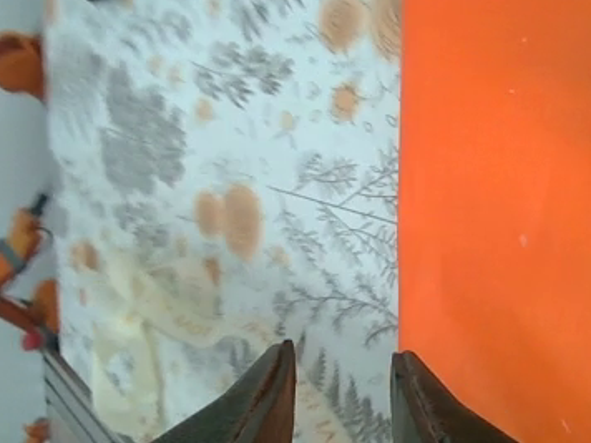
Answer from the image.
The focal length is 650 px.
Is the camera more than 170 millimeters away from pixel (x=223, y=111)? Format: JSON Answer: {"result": true}
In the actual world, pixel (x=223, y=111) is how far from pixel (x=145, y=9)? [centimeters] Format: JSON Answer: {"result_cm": 12.6}
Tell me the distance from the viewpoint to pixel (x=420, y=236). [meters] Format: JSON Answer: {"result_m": 0.266}
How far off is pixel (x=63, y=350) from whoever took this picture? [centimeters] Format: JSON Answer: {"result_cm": 74.4}
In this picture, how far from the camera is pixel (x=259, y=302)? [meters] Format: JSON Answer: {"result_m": 0.401}
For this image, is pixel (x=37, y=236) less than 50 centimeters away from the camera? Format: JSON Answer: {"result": false}
